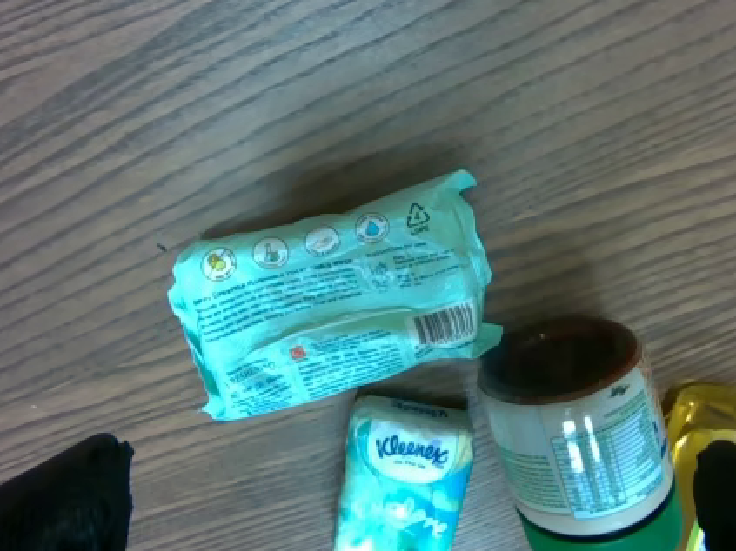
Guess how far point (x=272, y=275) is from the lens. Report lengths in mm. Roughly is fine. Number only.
214
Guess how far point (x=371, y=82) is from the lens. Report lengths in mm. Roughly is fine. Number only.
220
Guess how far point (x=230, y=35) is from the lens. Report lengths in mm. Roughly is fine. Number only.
217
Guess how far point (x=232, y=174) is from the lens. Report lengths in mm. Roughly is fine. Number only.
231
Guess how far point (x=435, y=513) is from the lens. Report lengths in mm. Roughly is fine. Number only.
239
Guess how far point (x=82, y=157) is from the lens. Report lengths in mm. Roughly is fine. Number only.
230
